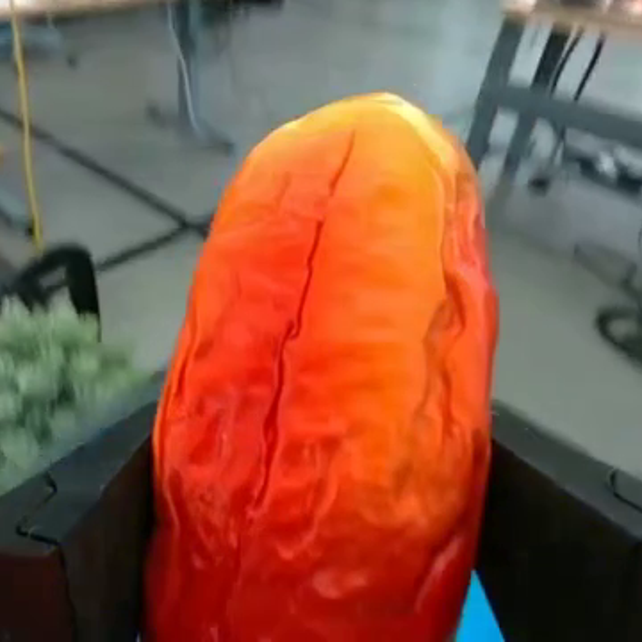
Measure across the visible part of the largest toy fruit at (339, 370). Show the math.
Real size ≈ 4.6 cm
Endpoints: (172, 362), (489, 379)
Size in the image = √((489 - 172)² + (379 - 362)²) = 317 px
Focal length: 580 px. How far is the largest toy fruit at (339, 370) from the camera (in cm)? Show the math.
Distance from the camera = focal length · real size / size in the image = 580 · 4.6 / 317 = 8.4 cm
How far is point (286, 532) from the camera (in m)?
0.072
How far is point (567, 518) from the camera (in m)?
0.067
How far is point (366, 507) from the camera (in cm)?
7.2
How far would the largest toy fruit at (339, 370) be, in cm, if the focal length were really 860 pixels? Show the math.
Distance from the camera = focal length · real size / size in the image = 860 · 4.6 / 317 = 12.5 cm
